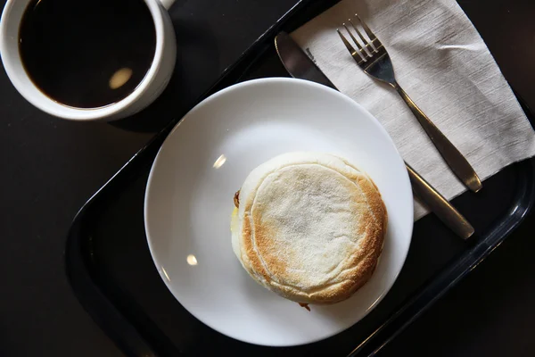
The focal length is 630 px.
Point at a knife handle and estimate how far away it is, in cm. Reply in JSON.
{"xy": [440, 205], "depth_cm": 46.1}
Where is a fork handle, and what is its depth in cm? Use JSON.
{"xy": [443, 145], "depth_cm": 46.4}
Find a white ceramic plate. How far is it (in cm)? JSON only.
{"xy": [222, 172], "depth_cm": 46.0}
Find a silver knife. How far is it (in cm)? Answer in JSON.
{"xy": [417, 180], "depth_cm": 45.8}
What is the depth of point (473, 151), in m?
0.47
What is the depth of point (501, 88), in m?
0.46
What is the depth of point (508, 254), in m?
0.48
